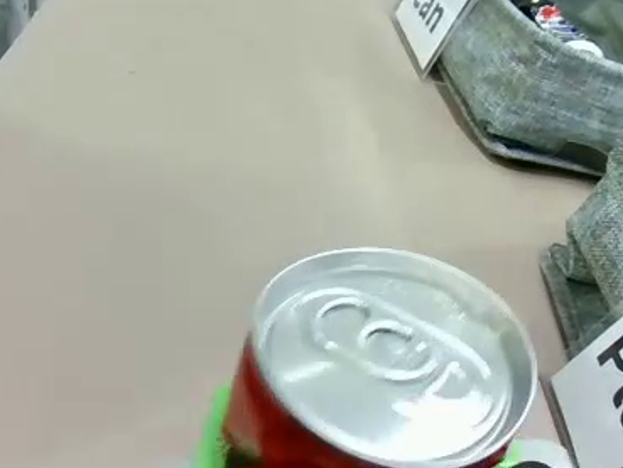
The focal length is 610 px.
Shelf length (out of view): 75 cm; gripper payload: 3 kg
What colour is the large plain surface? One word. Beige
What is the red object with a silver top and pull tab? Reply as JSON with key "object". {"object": "can"}
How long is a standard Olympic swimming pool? 50 metres
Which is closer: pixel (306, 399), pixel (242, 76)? pixel (306, 399)
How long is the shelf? 75 cm
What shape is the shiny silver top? The shiny silver top is round.
